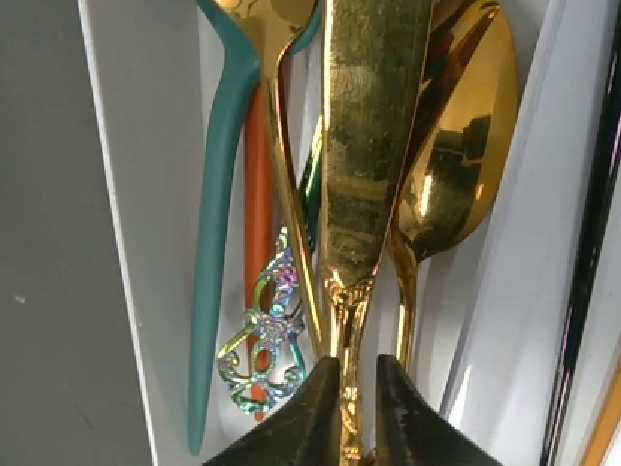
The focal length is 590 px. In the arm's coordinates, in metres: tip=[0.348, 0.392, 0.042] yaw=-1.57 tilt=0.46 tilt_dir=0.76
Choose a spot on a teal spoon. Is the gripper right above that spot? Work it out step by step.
Teal spoon: at (242, 64)
Spot straight below the gripper: (375, 335)
Gap right in the image ~ -0.025 m
Gap up in the image ~ 0.072 m
Image right, in the arm's axes = (cos(yaw), sin(yaw)) = (cos(-1.57), sin(-1.57)) = (0.001, -1.000)
Image up, in the arm's axes = (-sin(yaw), cos(yaw)) = (1.000, 0.001)
Move = gap right * image right + gap up * image up = -0.025 * (0.001, -1.000) + 0.072 * (1.000, 0.001) = (0.072, 0.025) m
New position = tip + move = (0.348, 0.392) + (0.072, 0.025) = (0.420, 0.417) m
Length of the move = sqrt(0.072**2 + 0.025**2) = 0.076 m
Lined up (within 0.02 m)? 0.076 >= 0.02, so no
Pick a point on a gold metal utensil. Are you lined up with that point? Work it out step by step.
Gold metal utensil: at (451, 184)
Spot straight below the gripper: (375, 335)
Gap right in the image ~ 0.019 m
Gap up in the image ~ 0.051 m
Image right, in the arm's axes = (cos(yaw), sin(yaw)) = (cos(-1.57), sin(-1.57)) = (0.001, -1.000)
Image up, in the arm's axes = (-sin(yaw), cos(yaw)) = (1.000, 0.001)
Move = gap right * image right + gap up * image up = 0.019 * (0.001, -1.000) + 0.051 * (1.000, 0.001) = (0.051, -0.019) m
New position = tip + move = (0.348, 0.392) + (0.051, -0.019) = (0.399, 0.373) m
Length of the move = sqrt(0.051**2 + (-0.019)**2) = 0.054 m
Lined up (within 0.02 m)? 0.054 >= 0.02, so no
